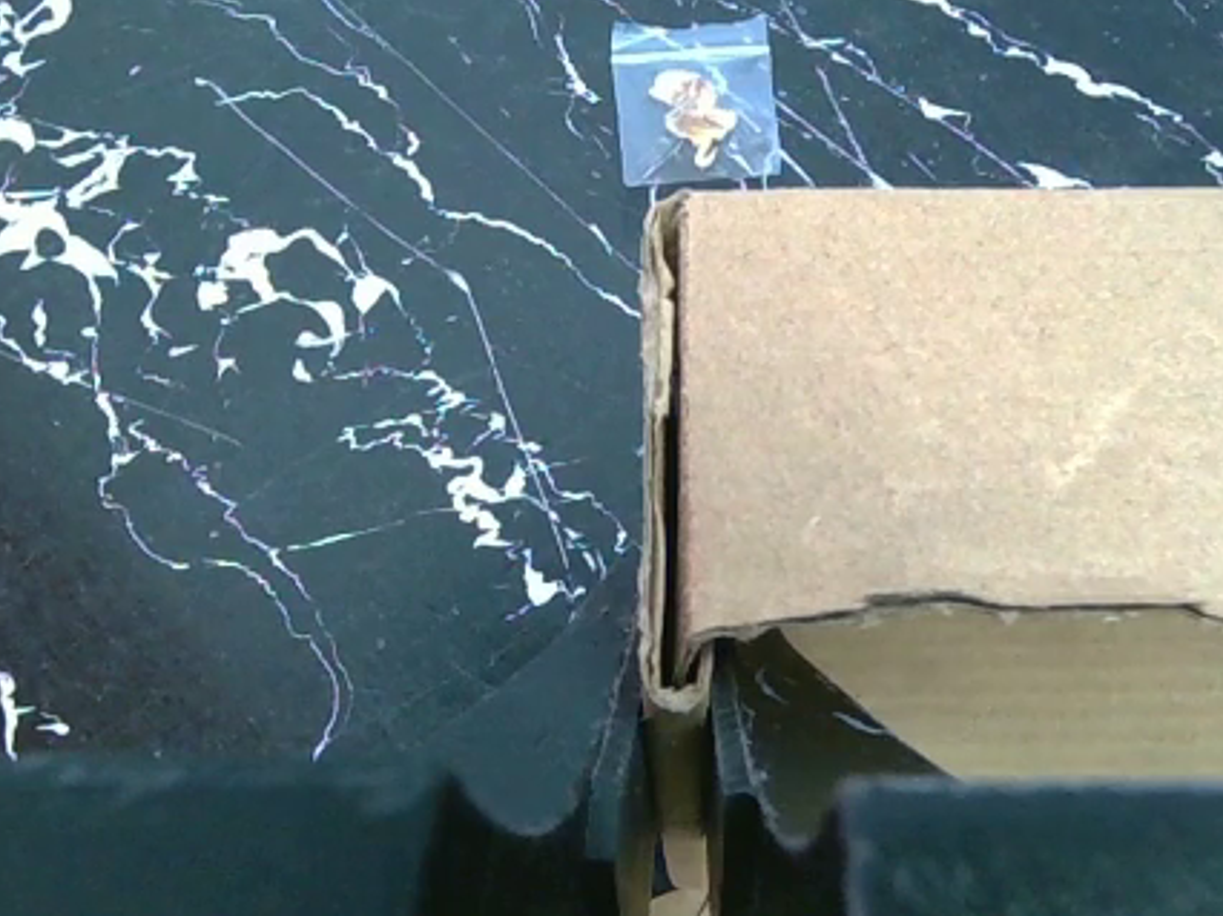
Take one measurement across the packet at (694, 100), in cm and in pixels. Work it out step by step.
Physical size ≈ 3.9 cm
Edges: (618, 106), (772, 95)
Size in the image = √((772 − 618)² + (106 − 95)²) = 154 px
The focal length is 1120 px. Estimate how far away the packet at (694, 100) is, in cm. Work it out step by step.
Distance = focal length × physical size ÷ size in the image = 1120 × 3.9 ÷ 154 = 28.4 cm
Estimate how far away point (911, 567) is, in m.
0.088
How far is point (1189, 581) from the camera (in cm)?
8.7
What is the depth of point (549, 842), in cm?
6.5
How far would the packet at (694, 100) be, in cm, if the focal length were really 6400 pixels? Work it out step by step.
Distance = focal length × physical size ÷ size in the image = 6400 × 3.9 ÷ 154 = 162.1 cm
